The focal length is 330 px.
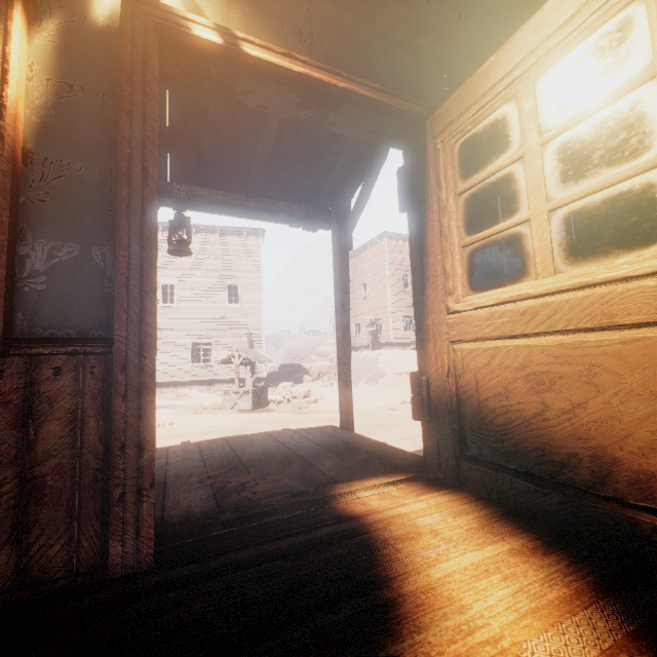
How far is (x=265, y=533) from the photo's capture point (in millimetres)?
1442

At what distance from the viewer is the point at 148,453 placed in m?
1.23

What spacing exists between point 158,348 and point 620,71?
22.4m

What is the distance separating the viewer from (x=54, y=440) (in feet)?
3.78

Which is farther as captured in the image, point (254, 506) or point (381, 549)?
point (254, 506)

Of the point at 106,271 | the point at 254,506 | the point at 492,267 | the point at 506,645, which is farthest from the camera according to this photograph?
the point at 492,267

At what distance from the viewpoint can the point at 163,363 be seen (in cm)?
2067

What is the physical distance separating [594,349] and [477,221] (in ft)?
4.37

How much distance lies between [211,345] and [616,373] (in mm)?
22189

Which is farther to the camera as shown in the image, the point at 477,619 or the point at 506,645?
the point at 477,619

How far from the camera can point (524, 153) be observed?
58.7 inches

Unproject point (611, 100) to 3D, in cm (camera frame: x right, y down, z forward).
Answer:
(103, -83, 119)

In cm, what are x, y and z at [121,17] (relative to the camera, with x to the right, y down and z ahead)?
(-86, -129, 136)

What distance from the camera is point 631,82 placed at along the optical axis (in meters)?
1.14

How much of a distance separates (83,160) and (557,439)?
2216 millimetres

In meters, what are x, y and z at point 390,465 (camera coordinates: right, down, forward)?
(0.43, 0.95, 2.27)

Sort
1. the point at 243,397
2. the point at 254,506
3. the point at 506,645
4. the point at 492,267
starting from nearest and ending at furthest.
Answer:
the point at 506,645
the point at 254,506
the point at 492,267
the point at 243,397

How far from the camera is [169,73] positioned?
164 centimetres

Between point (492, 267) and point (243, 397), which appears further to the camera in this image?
point (243, 397)

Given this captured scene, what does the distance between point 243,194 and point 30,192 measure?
276 centimetres

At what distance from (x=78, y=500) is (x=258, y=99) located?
6.73 feet

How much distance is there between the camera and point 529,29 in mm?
1447

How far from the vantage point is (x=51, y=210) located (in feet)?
4.11
